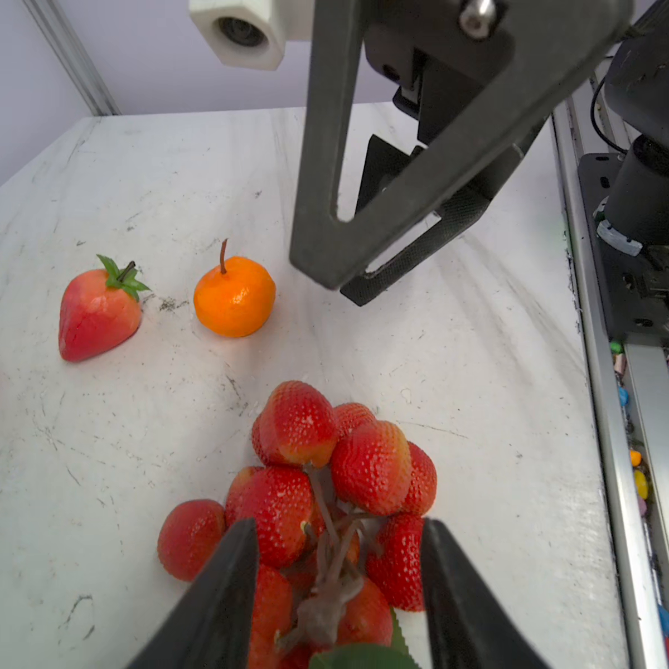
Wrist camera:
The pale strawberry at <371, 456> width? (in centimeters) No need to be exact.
approximately 3 cm

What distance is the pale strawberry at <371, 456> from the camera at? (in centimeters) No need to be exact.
approximately 16 cm

